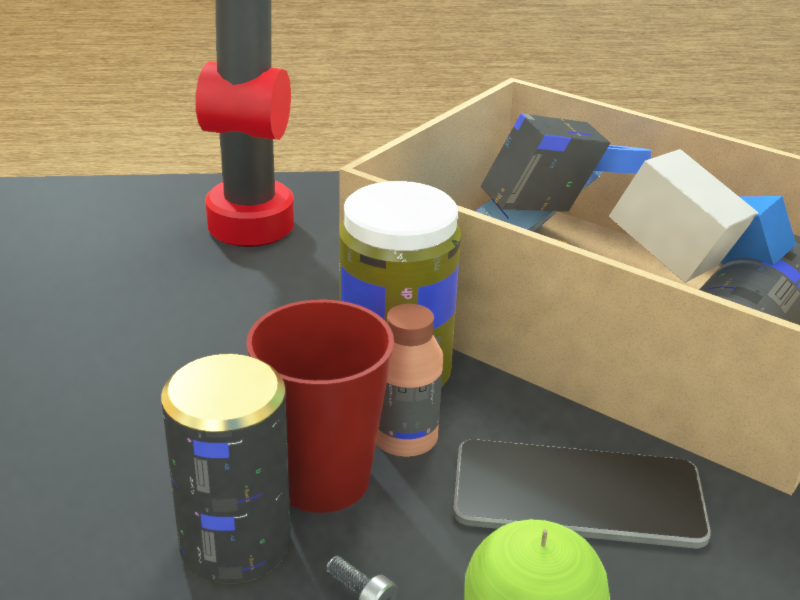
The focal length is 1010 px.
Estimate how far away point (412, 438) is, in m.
0.68
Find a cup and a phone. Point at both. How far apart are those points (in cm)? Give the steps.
Cup: pixel (329, 408), depth ≈ 58.1 cm
Phone: pixel (582, 492), depth ≈ 65.0 cm
Difference across the image ≈ 16.9 cm
Depth difference = 65.0 - 58.1 = 6.9 cm
Straight-line distance = sqrt(difference across the image^2 + depth difference^2) = sqrt(16.9^2 + 6.9^2) = 18.3 cm
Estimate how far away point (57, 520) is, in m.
0.63
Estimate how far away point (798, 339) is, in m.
0.61
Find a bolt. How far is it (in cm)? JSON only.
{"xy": [361, 581], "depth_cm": 57.2}
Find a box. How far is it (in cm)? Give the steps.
Position in the image: (682, 214)
Edge pixels: (634, 177), (727, 252)
Size in the image = sqrt((727 - 634)^2 + (252 - 177)^2) = 119 px
Physical size ≈ 9.0 cm
Distance = focal length * physical size / size in the image = 1010 * 9.0 / 119 = 76.4 cm
